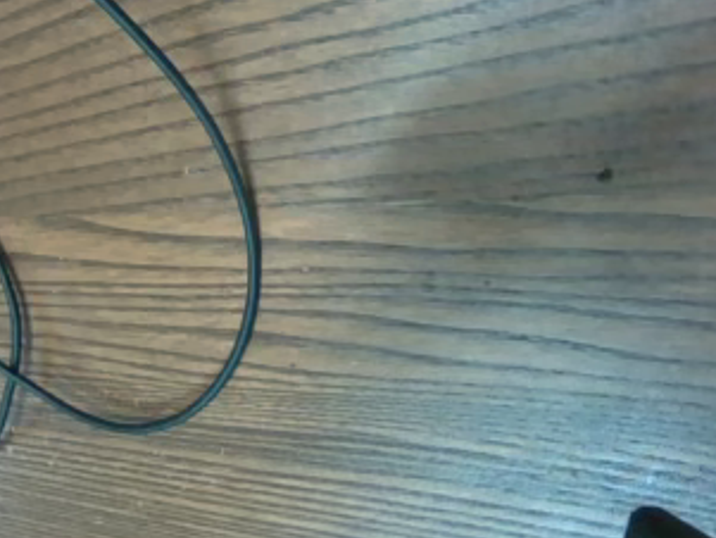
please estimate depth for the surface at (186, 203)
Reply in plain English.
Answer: Seen from the camera, the surface at (186, 203) lies at a depth of 23.4cm.
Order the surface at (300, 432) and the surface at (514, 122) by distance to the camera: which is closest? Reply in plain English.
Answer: Comparing the surface at (300, 432) and the surface at (514, 122), the smaller distance from the camera belongs to the surface at (514, 122).
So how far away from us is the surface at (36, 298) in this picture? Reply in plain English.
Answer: The distance between the lens and the surface at (36, 298) is 26.7cm.
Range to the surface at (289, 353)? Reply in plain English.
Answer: In this image, the depth of the surface at (289, 353) is roughly 23.9cm.
